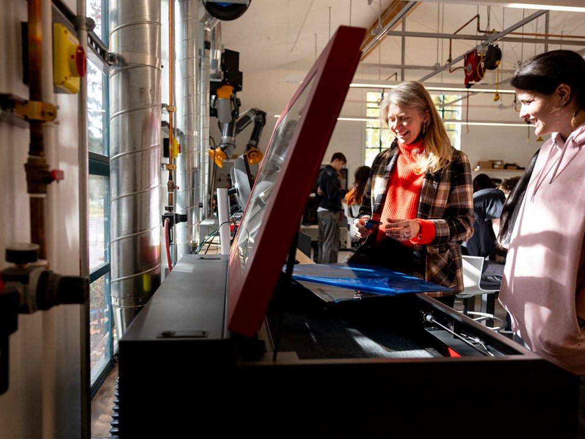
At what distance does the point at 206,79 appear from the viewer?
4.98 meters

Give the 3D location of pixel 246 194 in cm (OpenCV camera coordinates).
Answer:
(-17, -9, 170)

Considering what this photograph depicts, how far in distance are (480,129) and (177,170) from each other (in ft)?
35.0

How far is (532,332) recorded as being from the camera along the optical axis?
40.2 inches

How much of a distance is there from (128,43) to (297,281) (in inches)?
36.2

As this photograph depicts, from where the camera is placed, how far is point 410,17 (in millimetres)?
10276

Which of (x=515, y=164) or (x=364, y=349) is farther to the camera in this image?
(x=515, y=164)

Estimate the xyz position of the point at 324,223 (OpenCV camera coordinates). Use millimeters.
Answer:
(429, 49, 6316)

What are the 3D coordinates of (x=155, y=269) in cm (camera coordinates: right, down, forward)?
(-43, 16, 147)

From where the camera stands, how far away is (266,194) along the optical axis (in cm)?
67

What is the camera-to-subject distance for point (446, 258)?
1370 millimetres

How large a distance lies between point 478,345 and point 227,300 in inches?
14.7

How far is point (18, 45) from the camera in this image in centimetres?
70

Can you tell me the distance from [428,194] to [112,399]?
1.53m

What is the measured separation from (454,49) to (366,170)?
7.62 meters

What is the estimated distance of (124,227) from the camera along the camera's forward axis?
4.64 feet

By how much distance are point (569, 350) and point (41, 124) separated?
105cm

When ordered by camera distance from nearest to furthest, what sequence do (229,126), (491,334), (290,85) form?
(491,334)
(229,126)
(290,85)

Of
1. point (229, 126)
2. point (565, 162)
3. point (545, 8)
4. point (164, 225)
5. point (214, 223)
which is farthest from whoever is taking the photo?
point (229, 126)

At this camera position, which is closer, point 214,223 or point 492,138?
point 214,223

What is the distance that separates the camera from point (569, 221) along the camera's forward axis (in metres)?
0.96

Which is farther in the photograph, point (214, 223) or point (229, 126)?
point (229, 126)

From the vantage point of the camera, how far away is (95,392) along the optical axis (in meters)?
2.08
